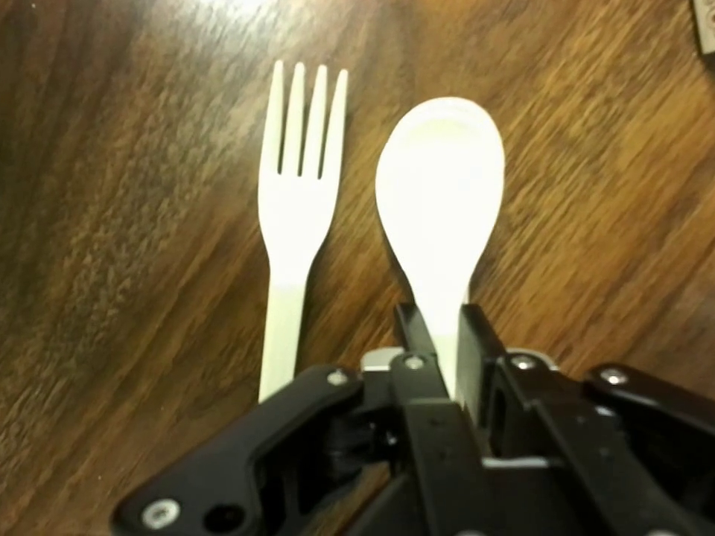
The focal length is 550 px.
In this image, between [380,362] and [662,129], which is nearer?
[380,362]

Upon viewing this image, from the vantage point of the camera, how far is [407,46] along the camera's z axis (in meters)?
0.17

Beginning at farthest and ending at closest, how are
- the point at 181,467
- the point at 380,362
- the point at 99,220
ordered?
the point at 99,220
the point at 380,362
the point at 181,467

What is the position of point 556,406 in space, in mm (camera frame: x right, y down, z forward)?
(37, 26, 103)

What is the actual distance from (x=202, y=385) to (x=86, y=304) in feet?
0.15

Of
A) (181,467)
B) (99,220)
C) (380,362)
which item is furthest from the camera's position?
(99,220)

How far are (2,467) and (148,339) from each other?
6.4 centimetres

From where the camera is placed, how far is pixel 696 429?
105mm

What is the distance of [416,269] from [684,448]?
3.47 inches

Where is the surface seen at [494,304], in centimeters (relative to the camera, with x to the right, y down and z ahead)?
(4.7, 1.2, 18.8)

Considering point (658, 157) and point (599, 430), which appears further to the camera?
point (658, 157)

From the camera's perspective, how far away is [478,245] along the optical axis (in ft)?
0.58

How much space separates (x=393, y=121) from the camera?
6.87 inches

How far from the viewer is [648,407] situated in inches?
4.42

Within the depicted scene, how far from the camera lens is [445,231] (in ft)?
0.57

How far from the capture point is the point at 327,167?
0.17 meters

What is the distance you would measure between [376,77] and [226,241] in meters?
0.07

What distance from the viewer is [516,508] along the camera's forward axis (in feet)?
0.27

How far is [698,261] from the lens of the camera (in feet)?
0.64

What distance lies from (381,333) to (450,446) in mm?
94

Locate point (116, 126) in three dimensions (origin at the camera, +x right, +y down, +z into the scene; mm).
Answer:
(-73, -43, 165)

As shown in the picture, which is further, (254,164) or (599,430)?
(254,164)
